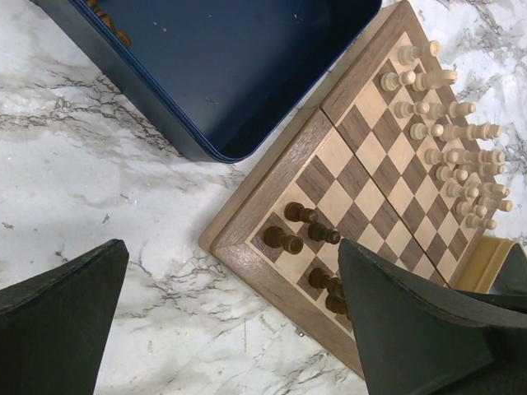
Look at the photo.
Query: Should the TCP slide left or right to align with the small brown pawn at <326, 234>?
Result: right
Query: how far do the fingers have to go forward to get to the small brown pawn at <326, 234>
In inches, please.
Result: 3.1 in
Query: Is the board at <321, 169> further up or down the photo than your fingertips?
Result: up
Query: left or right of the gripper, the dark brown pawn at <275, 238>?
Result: right
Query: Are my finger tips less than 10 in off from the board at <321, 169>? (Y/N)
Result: Y
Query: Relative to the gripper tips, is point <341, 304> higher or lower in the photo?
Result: lower
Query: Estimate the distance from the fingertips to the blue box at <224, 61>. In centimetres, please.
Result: 16.9 cm
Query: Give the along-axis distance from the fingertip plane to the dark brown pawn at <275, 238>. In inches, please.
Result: 2.8 in
